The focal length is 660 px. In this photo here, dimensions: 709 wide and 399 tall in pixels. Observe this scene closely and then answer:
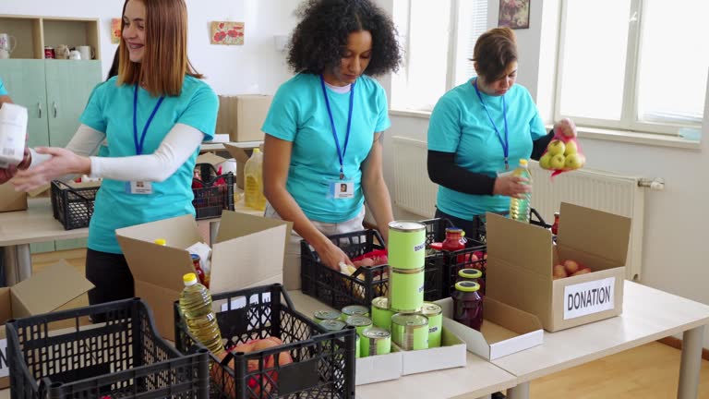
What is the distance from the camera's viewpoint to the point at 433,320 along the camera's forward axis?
4.70 ft

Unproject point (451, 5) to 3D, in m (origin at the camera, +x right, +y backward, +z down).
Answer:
(0.74, -5.03, -1.47)

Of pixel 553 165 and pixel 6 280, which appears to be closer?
pixel 553 165

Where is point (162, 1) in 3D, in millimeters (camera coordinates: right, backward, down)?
(-518, -1796, -535)

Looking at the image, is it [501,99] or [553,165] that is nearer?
[553,165]

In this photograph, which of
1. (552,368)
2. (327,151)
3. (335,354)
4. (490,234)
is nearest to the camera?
(335,354)

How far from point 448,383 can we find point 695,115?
8.86 feet

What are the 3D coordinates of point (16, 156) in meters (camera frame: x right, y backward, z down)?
(-0.63, -1.23, -0.08)

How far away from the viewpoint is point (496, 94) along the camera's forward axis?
2.34 meters

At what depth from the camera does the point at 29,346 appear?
119 centimetres

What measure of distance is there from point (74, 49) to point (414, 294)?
15.7ft

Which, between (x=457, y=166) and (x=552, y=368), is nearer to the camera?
(x=552, y=368)

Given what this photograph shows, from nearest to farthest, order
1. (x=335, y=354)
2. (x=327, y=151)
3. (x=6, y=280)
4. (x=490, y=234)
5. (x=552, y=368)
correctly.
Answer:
(x=335, y=354), (x=552, y=368), (x=490, y=234), (x=327, y=151), (x=6, y=280)

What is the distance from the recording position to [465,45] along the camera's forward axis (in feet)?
16.3

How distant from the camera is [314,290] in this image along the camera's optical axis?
187 cm

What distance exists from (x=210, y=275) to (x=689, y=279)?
2.77 metres

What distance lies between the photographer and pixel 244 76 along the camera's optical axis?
6.04 meters

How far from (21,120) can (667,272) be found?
125 inches

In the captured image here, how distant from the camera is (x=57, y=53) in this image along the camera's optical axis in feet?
16.9

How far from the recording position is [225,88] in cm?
593

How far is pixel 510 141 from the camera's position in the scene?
7.73 ft

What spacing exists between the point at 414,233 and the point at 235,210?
1916mm

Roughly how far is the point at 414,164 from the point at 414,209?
36cm
